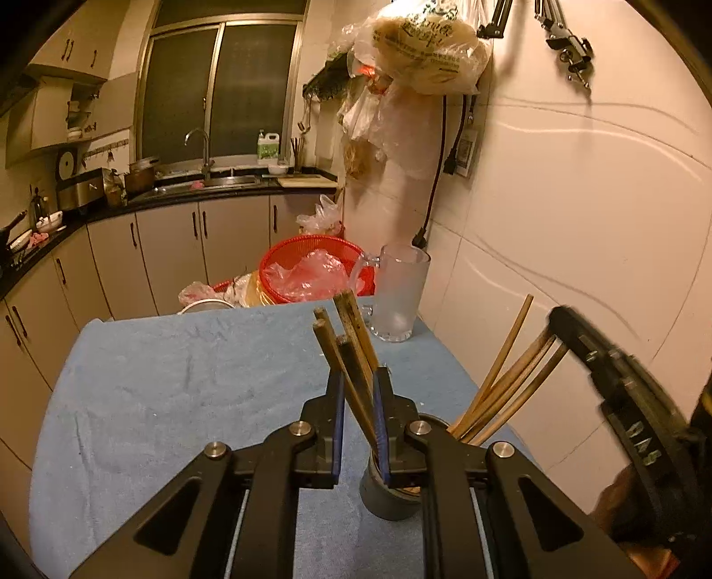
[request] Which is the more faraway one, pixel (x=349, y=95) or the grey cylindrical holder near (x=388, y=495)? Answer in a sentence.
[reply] From the camera's viewpoint, the farther of pixel (x=349, y=95) and the grey cylindrical holder near (x=388, y=495) is pixel (x=349, y=95).
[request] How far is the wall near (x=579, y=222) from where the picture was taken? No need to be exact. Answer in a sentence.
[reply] Measured from the camera, the wall near (x=579, y=222) is 11 inches away.
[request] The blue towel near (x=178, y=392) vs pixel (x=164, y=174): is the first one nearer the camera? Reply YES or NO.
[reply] YES
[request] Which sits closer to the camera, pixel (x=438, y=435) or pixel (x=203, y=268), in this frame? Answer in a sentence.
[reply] In this photo, of pixel (x=438, y=435) and pixel (x=203, y=268), the one closer to the camera is pixel (x=438, y=435).
